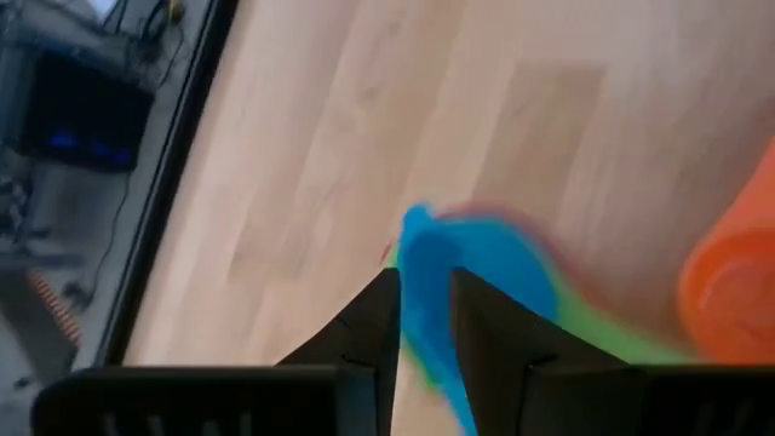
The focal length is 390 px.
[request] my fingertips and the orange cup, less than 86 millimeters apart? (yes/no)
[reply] No.
